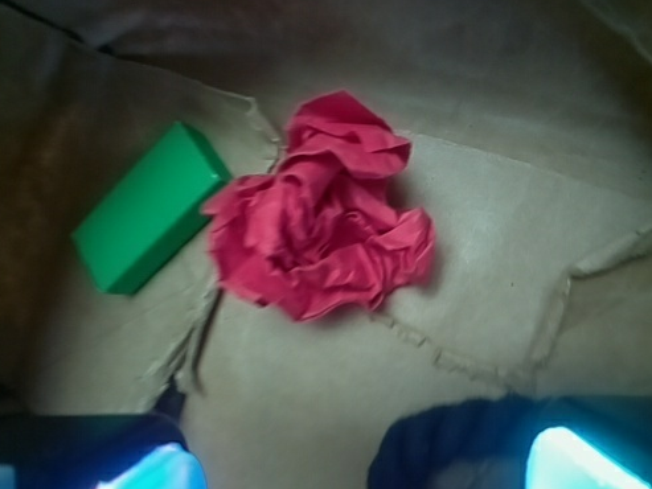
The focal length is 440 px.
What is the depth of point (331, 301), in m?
0.126
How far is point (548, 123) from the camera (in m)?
0.133
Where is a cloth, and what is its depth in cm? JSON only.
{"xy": [310, 241], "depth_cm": 11.5}
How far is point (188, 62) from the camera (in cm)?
16.6
